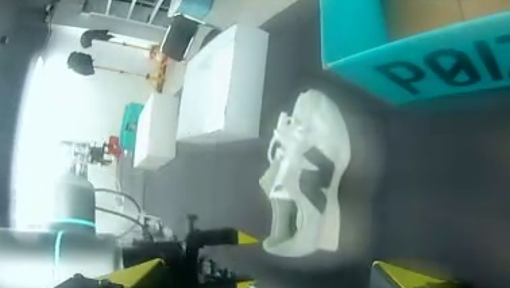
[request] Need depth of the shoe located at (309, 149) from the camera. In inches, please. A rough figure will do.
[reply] 18 in
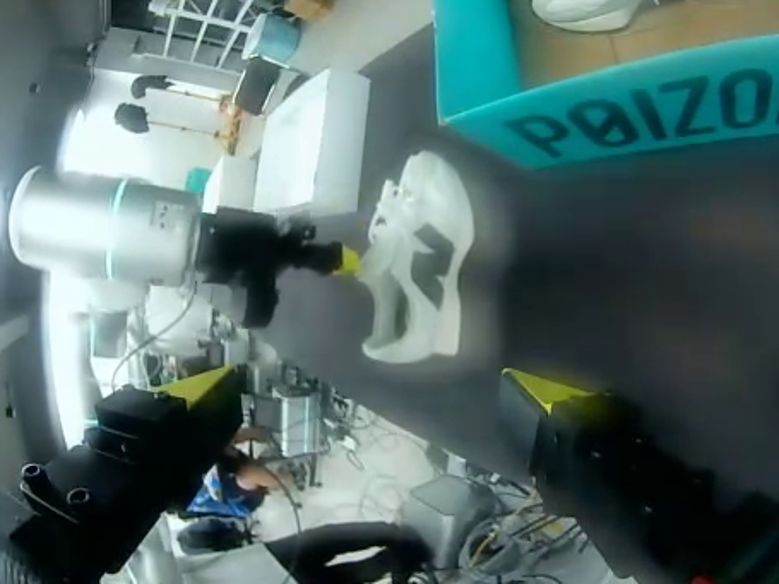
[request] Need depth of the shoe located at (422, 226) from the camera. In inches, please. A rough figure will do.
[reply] 18 in
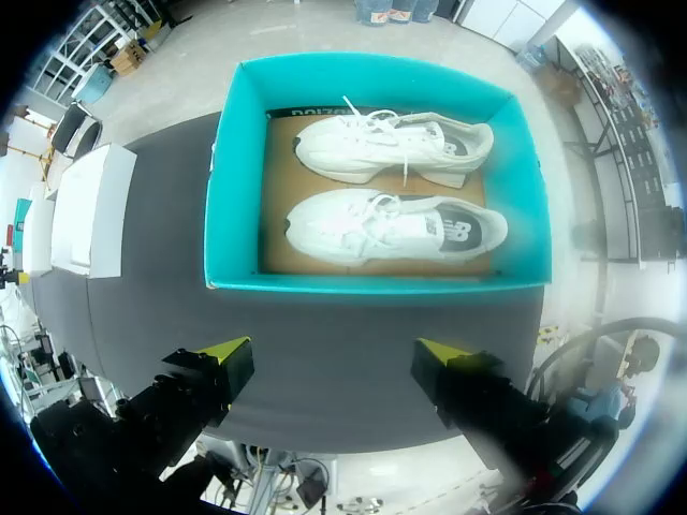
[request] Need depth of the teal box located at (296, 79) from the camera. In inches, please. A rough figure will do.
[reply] 9 in
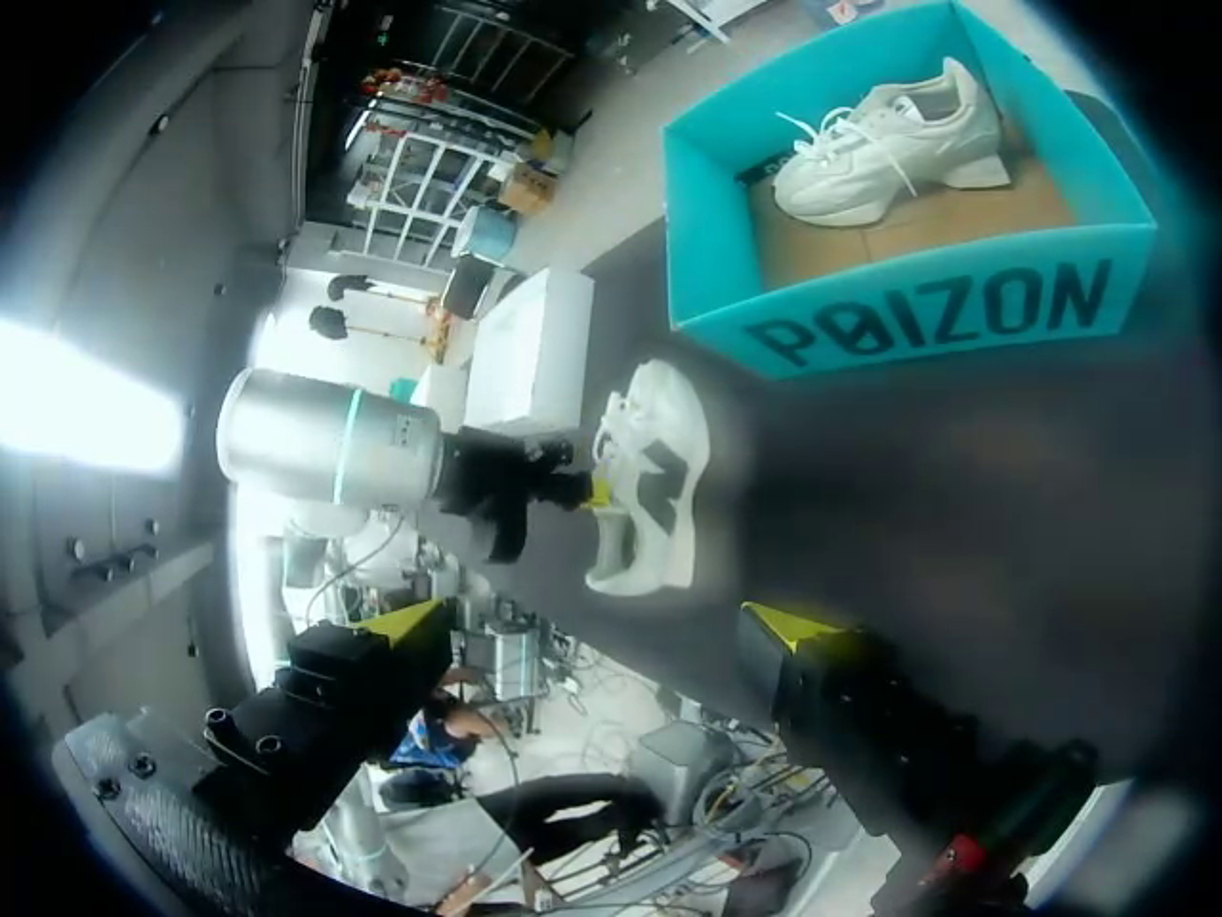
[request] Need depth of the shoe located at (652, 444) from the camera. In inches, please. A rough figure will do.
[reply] 18 in
